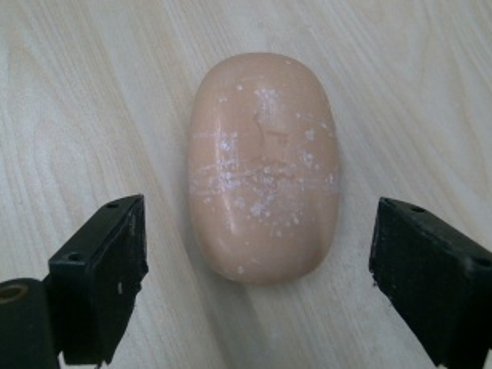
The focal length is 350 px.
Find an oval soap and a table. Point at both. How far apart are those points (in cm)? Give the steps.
Oval soap: pixel (262, 163), depth ≈ 12.6 cm
Table: pixel (7, 96), depth ≈ 15.2 cm
Gap in the image plane ≈ 11.4 cm
Depth gap = 15.2 − 12.6 = 2.6 cm
Distance = √(gap in the image plane² + depth gap²) = √(11.4² + 2.6²) = 11.7 cm
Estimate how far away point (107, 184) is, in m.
0.149
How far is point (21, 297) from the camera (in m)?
0.062
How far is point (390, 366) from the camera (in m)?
0.144
